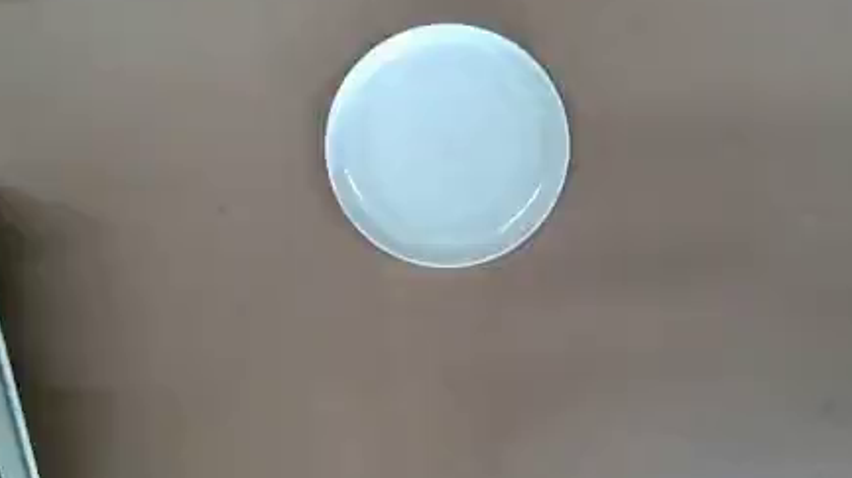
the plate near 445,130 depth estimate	583 mm
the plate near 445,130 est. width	185 mm
